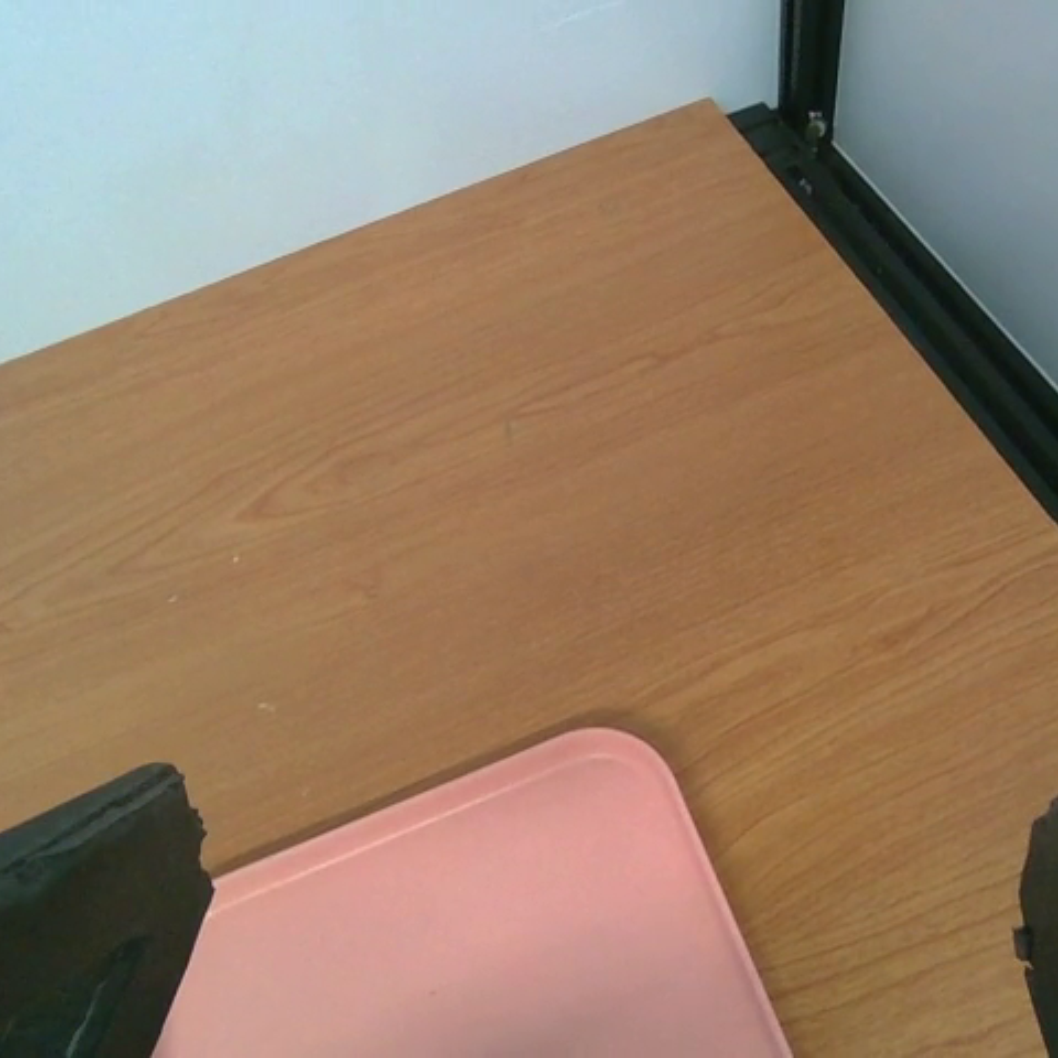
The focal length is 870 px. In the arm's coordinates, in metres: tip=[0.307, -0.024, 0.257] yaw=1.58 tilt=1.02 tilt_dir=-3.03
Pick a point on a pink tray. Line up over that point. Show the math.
Pink tray: at (527, 909)
Where the gripper would land: (725, 998)
Error right in the image ≈ -0.073 m
Error up in the image ≈ 0.029 m
Image right, in the arm's axes = (cos(yaw), sin(yaw)) = (cos(1.58), sin(1.58)) = (-0.009, 1.000)
Image up, in the arm's axes = (-sin(yaw), cos(yaw)) = (-1.000, -0.009)
Move = error right × image right + error up × image up = -0.073 × (-0.009, 1.000) + 0.029 × (-1.000, -0.009) = (-0.028, -0.073) m
Goal = tip + move = (0.307, -0.024) + (-0.028, -0.073) = (0.279, -0.097) m
Distance to move = √((-0.028)² + (-0.073)²) = 0.078 m
Lined up before moving (within 0.02 m)? 0.078 ≥ 0.02, so no
